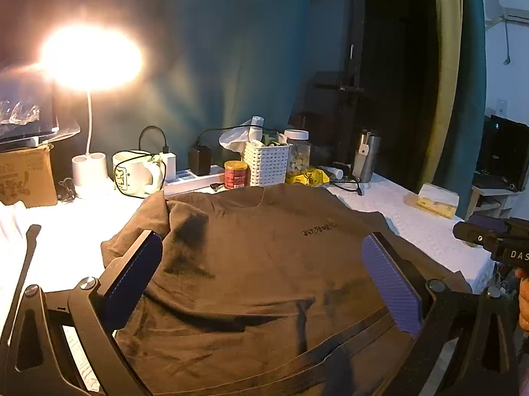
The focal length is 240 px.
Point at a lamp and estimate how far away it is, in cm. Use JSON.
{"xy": [85, 56], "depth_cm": 34.9}
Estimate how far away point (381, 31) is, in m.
0.82
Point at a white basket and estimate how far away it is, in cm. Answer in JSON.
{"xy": [267, 162], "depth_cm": 56.6}
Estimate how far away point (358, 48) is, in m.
0.73
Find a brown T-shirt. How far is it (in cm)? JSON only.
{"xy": [260, 306], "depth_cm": 24.6}
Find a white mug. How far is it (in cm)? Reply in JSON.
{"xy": [139, 176], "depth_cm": 47.1}
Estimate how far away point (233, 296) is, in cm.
25.9
